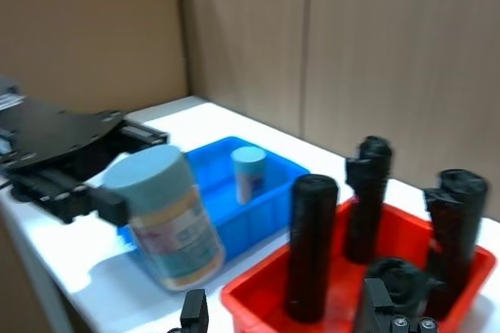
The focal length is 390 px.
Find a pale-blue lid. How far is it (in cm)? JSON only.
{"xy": [153, 177], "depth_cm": 20.6}
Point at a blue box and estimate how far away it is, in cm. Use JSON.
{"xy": [242, 224], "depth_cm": 48.0}
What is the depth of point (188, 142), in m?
0.792
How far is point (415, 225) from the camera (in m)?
0.453
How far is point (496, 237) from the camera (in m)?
0.546
